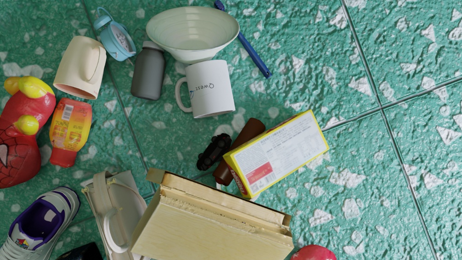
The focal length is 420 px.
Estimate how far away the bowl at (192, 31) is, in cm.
81.3
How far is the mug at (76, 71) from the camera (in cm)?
80.7
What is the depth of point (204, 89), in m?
0.790
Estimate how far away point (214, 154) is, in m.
0.830
